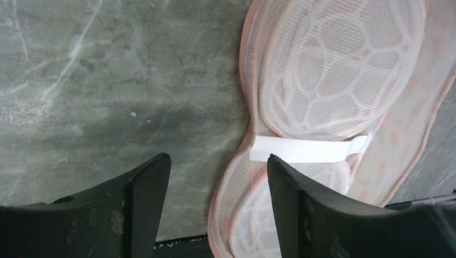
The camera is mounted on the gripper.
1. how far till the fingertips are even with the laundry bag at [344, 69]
92mm
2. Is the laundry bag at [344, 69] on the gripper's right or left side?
right
